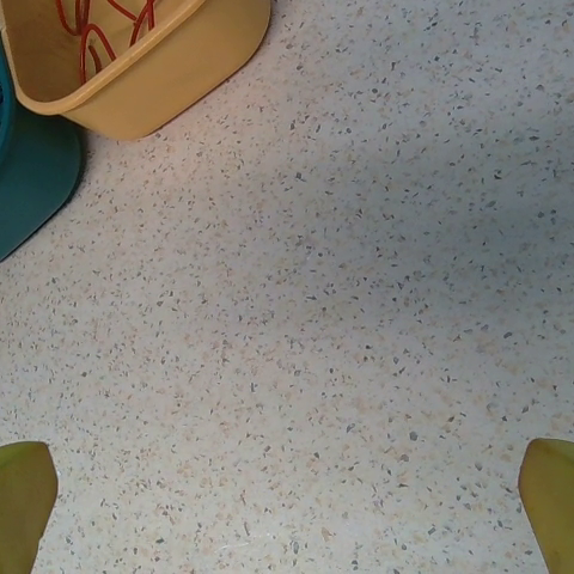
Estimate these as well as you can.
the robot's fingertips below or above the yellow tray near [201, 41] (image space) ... Below.
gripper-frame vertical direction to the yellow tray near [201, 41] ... Up.
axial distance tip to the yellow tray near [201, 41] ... 21 cm.
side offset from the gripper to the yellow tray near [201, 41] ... 4 cm to the left.
